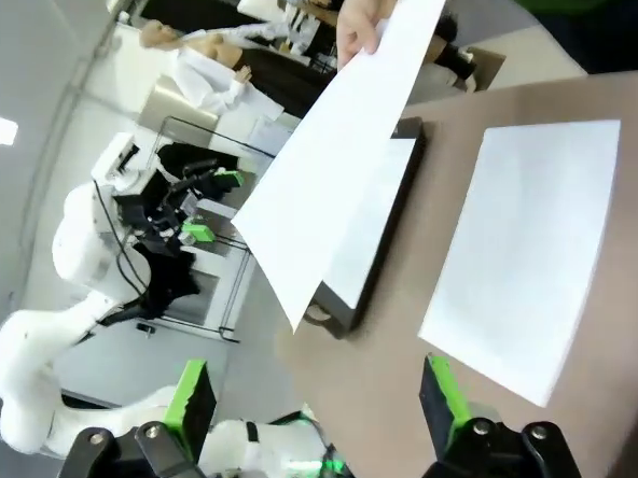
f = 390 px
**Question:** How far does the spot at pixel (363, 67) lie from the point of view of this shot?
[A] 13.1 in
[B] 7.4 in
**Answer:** [A]

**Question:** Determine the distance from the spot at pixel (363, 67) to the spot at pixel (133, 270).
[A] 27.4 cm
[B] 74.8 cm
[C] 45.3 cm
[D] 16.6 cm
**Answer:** [C]

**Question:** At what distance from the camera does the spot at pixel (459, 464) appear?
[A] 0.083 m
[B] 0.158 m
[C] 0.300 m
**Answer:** [A]

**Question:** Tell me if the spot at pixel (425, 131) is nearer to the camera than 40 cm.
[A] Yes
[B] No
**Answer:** [B]

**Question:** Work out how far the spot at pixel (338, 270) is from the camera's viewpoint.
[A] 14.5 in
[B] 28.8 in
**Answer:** [B]

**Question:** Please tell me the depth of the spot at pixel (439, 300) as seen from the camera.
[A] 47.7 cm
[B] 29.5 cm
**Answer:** [A]

